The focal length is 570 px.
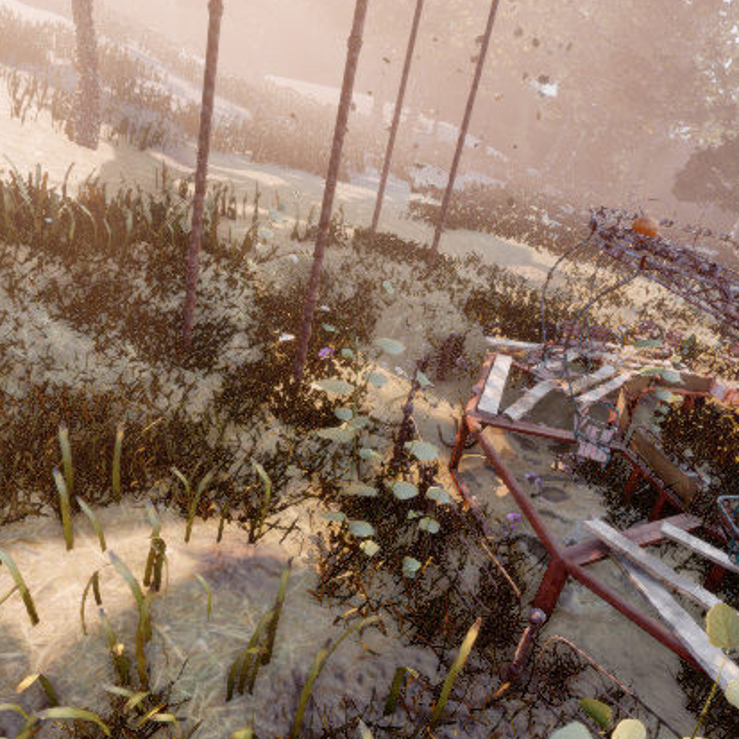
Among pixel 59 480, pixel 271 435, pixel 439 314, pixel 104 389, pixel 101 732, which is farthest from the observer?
pixel 439 314

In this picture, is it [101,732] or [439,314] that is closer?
[101,732]

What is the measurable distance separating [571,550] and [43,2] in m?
54.1

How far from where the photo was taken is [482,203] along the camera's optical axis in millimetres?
36084

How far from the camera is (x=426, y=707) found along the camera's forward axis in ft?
17.6

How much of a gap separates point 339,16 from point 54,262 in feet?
182

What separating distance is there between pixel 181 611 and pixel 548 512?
17.0ft

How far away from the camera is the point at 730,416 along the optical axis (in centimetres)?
1215

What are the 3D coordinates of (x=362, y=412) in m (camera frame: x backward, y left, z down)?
(-9.96, 0.08, 0.74)

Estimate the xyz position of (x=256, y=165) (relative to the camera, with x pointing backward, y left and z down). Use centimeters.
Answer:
(-2893, 540, -1005)

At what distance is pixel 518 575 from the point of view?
7178 mm

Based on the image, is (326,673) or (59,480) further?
(59,480)

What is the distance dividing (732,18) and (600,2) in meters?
26.5

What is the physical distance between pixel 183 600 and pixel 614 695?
4.27 metres

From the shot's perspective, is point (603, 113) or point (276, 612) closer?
point (276, 612)

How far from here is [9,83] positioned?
23.1 metres

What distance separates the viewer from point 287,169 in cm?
3059

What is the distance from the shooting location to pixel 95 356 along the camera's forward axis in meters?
9.80

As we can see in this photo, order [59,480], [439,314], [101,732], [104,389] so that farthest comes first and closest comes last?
[439,314] → [104,389] → [59,480] → [101,732]

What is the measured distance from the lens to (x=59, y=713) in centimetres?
418

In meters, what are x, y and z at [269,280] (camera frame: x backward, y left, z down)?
(-14.48, 2.39, -2.21)

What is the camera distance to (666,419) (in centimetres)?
1172

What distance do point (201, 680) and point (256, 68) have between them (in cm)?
6959
